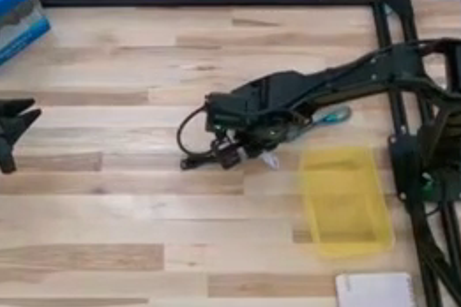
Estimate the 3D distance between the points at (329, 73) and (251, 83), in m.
0.139
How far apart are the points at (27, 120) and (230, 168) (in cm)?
34.9
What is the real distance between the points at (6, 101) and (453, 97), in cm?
65.7
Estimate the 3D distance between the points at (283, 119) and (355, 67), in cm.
12.6
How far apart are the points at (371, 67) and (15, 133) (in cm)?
54.9
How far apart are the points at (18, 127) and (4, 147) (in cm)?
8.3
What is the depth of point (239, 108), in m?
0.862
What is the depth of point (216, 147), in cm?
96.6
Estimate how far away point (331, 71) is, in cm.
76.5
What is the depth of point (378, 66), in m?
0.715
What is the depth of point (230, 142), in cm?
96.9
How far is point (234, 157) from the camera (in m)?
0.959
